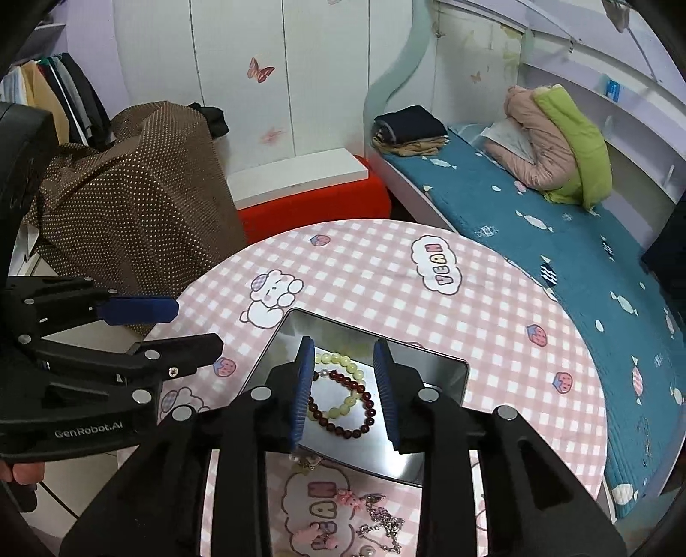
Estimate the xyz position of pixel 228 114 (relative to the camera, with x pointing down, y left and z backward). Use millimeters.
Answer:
(-750, 520, -961)

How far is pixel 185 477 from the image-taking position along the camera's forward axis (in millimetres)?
44

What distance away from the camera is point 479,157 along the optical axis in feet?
3.72

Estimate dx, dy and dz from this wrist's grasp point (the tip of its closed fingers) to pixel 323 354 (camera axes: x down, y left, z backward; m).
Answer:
(0.034, 0.019, -0.110)

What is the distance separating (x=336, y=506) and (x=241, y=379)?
148 millimetres

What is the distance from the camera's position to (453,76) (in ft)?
3.50

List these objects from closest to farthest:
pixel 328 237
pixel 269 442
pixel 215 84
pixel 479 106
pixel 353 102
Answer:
1. pixel 269 442
2. pixel 328 237
3. pixel 215 84
4. pixel 353 102
5. pixel 479 106

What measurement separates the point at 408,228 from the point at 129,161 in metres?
0.56

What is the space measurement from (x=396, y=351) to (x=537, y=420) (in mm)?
175

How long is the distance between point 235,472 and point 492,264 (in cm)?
34.9

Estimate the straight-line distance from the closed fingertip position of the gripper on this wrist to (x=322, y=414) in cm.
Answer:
11.0

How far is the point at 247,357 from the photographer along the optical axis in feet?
0.81

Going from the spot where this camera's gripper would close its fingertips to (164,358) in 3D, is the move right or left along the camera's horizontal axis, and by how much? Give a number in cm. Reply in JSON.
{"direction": "left", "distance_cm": 7.6}

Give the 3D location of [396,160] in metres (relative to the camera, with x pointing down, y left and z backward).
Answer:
(-0.524, -0.240, -1.082)

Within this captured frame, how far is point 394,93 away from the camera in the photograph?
1.10 meters

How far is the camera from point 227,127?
3.291 ft

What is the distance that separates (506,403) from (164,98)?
4.726 feet

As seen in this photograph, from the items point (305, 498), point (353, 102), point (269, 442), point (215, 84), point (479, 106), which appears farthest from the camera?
point (479, 106)

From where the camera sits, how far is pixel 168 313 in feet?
0.48

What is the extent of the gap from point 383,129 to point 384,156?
0.14 metres

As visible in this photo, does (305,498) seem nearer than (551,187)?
Yes

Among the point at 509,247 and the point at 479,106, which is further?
the point at 479,106

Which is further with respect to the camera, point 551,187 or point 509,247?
point 551,187

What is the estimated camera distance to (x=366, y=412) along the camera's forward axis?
20.6cm

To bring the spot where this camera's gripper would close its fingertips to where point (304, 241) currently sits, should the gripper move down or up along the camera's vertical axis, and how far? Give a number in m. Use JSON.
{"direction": "up", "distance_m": 0.085}

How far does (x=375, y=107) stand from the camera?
1133mm

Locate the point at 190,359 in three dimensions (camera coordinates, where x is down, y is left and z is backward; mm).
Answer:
(37, 69, -102)
